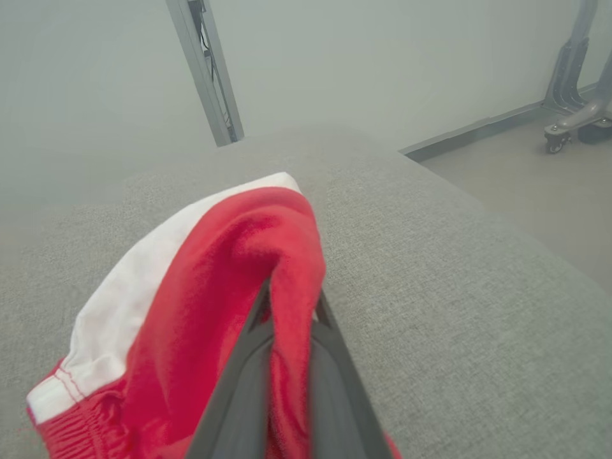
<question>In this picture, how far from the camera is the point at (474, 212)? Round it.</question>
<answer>0.23m</answer>
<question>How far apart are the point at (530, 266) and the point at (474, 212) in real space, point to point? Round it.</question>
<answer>0.05m</answer>
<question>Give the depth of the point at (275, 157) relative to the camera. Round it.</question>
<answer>0.34m</answer>
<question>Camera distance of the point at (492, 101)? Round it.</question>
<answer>0.91m</answer>
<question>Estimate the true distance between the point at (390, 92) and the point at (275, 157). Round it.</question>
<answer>0.54m</answer>
